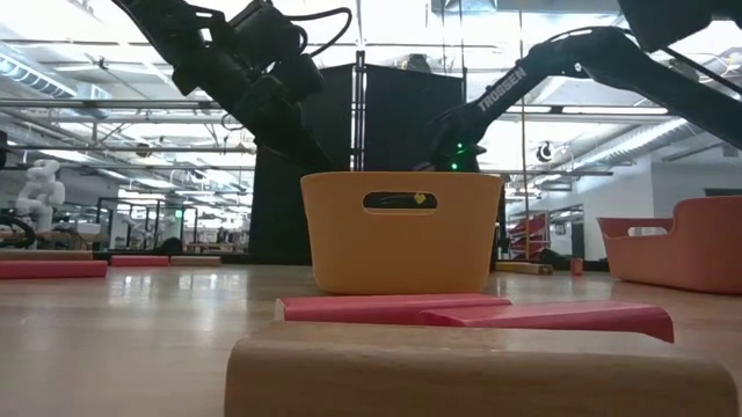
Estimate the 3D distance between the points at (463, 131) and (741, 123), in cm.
34.4
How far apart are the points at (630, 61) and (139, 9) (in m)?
0.592
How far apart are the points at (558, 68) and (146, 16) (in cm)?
56.7
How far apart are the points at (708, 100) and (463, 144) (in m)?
0.327
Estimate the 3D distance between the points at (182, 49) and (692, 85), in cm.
59.8
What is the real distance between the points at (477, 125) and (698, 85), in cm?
28.8
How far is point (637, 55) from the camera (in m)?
0.483
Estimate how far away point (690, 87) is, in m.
0.449
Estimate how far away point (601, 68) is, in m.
0.505
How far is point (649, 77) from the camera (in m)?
0.478
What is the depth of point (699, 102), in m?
0.441
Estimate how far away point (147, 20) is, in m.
0.414
